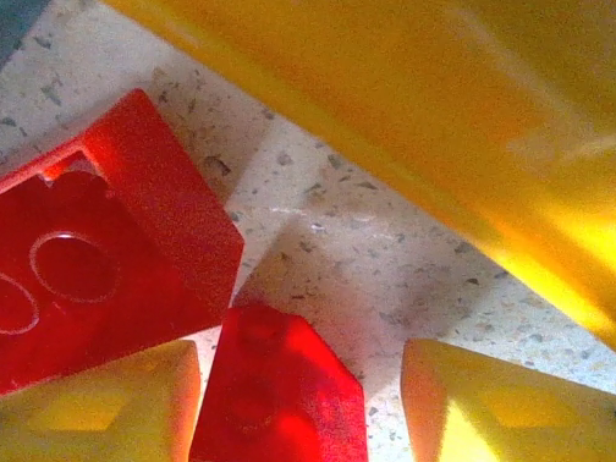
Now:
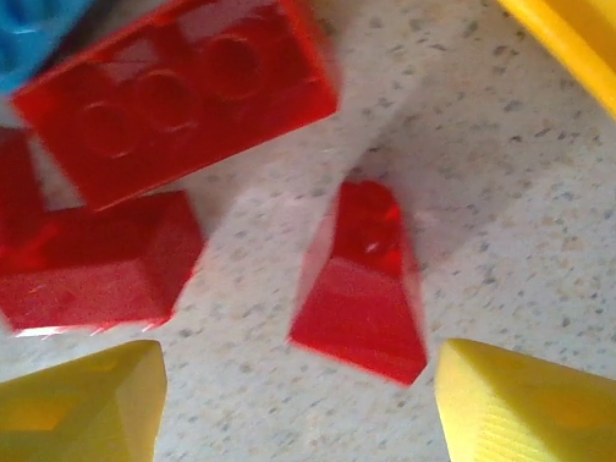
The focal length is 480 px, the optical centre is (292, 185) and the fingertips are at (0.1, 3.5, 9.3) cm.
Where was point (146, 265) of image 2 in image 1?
out of view
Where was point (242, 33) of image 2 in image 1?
[77, 230]
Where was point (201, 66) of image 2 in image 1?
[30, 268]
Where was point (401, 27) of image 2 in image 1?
[316, 164]
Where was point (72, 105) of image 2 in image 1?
out of view
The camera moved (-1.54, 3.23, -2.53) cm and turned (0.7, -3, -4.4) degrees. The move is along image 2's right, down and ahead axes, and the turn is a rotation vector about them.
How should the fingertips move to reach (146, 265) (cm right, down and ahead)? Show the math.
In image 1: out of view, so can't triangulate
Depth by eye ≈ 10.9 cm
Right of the camera = (x − centre x) × depth / focal length = (146 − 292) × 10.9 / 480 = -3.3 cm
Down from the camera = (y − centre y) × depth / focal length = (265 − 185) × 10.9 / 480 = 1.8 cm
Offset = (right, down, depth) − fingertips = (-3.3, 1.8, 10.9) − (0.1, 3.5, 9.3) = (-3.4, -1.7, 1.6) cm
Would closing now pinch that exact spot? no
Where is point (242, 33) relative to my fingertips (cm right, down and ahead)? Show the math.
In image 1: (77, 230)
Lens distortion: small
With the camera's turn undone = (77, 230) rotated by (-0.7, 3, 4.4) degrees = (103, 220)
Disparity in y = 220 − 33 = 187 px
Pixels from centre = 220 − 185 = 35 px
Depth = (focal length × move down − pixels from centre × move ahead) / disparity = (480 × 3.23 − 35 × (-2.53)) / 187 = (1550.4 − (-88.55)) / 187 = 1638.95 / 187 = 8.8 cm
Right of the camera = (x − centre x) × depth / focal length = (242 − 292) × 8.8 / 480 = -0.9 cm
Down from the camera = (y − centre y) × depth / focal length = (33 − 185) × 8.8 / 480 = -2.8 cm
Offset = (right, down, depth) − fingertips = (-0.9, -2.8, 8.8) − (0.1, 3.5, 9.3) = (-1.0, -6.3, -0.5) cm
Would closing now pinch that exact spot? no
